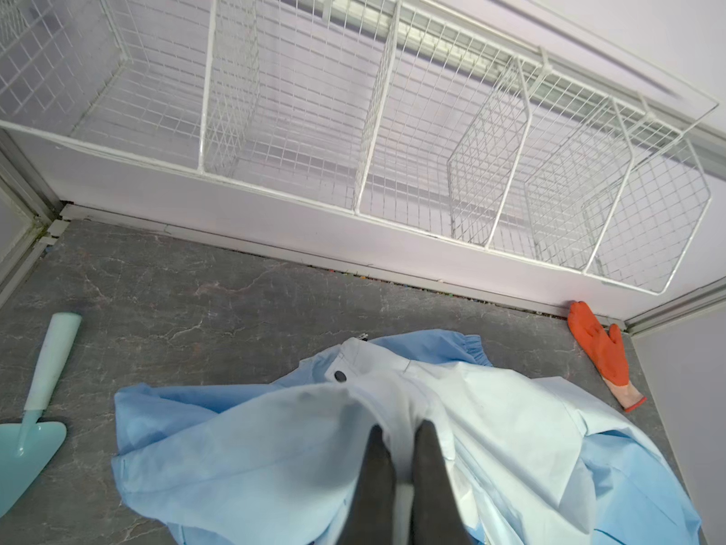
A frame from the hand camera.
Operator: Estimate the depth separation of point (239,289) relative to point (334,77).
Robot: 18.0 centimetres
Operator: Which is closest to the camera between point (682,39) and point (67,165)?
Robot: point (682,39)
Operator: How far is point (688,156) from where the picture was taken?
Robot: 30.1 centimetres
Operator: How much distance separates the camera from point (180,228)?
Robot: 54.7 centimetres
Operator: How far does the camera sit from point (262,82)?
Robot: 34.4 centimetres
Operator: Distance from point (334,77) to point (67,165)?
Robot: 40.9 centimetres
